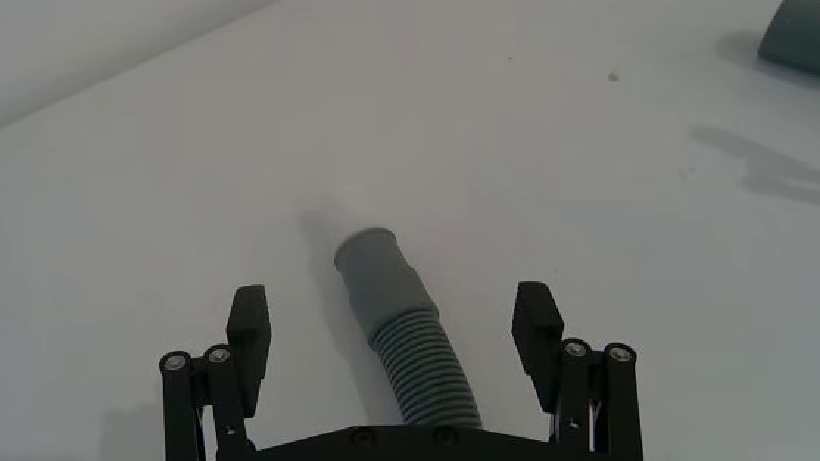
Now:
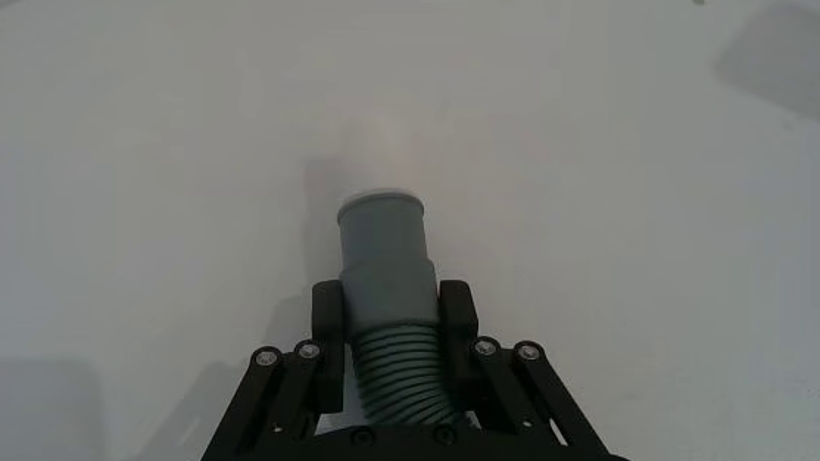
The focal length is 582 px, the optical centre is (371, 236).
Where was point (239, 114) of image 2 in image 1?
[243, 189]
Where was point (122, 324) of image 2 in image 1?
[150, 360]
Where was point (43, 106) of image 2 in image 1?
[85, 188]
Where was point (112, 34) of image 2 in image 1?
[141, 128]
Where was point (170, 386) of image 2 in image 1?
hidden
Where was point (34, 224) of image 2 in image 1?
[79, 283]
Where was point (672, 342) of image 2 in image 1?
hidden
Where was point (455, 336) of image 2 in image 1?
moved
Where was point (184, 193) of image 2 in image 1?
[199, 254]
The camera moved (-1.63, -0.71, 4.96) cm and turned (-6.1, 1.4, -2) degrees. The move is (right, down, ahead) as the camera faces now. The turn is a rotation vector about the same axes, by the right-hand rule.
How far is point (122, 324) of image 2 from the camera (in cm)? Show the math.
In image 1: (150, 360)
Lens distortion: small
Corrected for the turn = (150, 360) rotated by (6.1, -1.4, 2) degrees = (134, 289)
Parallax in y = 289 - 324 = -35 px
Pixels from centre = 289 - 236 = 53 px
Depth = (focal length * move down - pixels from centre * move ahead) / parallax = (582 * (-0.71) - 53 * 4.96) / (-35) = (-413.22 - 262.88) / (-35) = -676.1 / (-35) = 19.3 cm
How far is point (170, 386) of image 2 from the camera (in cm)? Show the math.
In image 1: hidden, so can't triangulate
Depth by eye ≈ 18.6 cm
